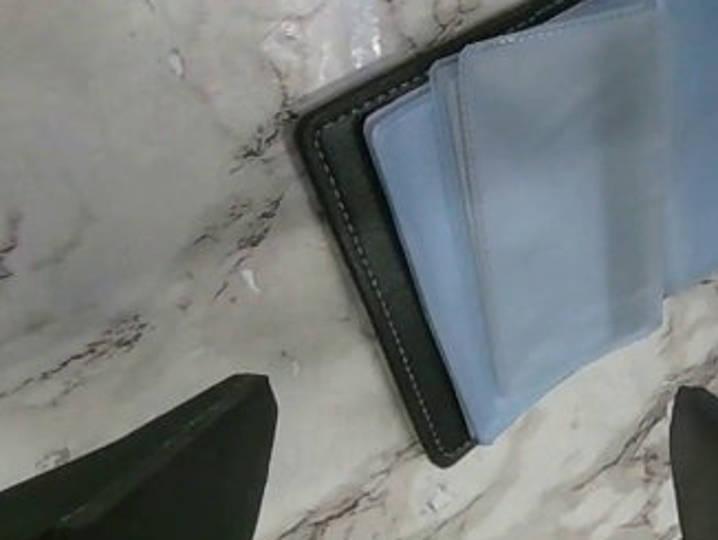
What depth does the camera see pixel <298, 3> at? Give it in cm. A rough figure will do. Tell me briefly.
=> Approximately 16 cm.
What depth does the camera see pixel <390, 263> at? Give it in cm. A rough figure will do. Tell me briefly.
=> Approximately 19 cm.
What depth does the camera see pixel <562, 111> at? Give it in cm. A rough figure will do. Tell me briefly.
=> Approximately 18 cm.
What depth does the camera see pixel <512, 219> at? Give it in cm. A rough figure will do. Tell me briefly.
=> Approximately 19 cm.
